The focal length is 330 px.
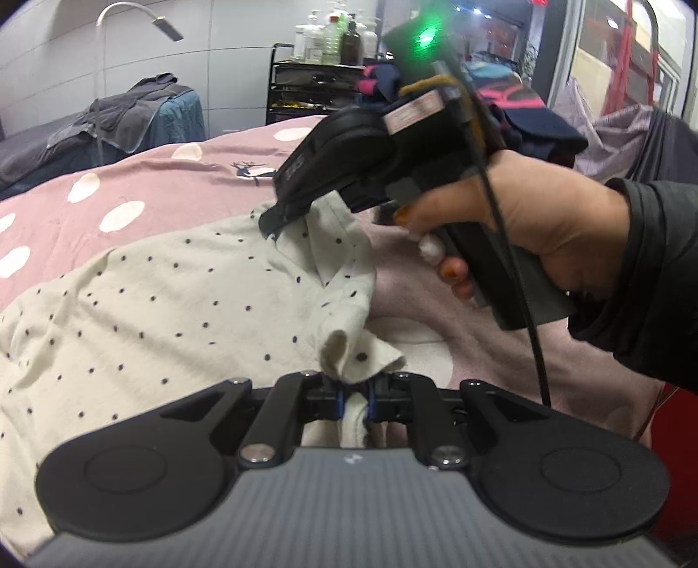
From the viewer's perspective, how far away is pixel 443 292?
234 mm

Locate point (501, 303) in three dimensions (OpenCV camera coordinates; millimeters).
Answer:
(76, 10, 155)

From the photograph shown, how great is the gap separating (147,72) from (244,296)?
1497 mm

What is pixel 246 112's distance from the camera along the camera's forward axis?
1.241 m

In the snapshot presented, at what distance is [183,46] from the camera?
97.2 centimetres

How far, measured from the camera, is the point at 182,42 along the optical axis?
0.960 meters

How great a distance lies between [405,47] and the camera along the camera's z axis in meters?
0.136

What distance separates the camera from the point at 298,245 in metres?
0.225

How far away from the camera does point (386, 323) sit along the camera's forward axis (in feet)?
0.668

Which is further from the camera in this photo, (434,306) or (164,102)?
(164,102)

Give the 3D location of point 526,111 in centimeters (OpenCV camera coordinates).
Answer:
(16.5, -16.2, 24.4)

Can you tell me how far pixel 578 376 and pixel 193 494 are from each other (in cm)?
25.1

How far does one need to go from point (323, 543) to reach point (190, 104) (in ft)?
4.065

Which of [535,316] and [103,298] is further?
[103,298]

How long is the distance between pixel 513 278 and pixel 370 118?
103mm

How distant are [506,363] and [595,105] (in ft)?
5.924

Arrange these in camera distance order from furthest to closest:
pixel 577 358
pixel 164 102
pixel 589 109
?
pixel 589 109
pixel 164 102
pixel 577 358

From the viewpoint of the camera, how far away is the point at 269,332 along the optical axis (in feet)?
0.604

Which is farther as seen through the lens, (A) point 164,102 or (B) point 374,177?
(A) point 164,102

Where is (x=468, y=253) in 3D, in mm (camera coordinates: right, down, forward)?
(60, -15, 160)

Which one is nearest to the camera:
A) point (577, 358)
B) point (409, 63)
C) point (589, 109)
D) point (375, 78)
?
point (409, 63)

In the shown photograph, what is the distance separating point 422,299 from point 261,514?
19.6cm

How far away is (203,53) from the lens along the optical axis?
101.9cm
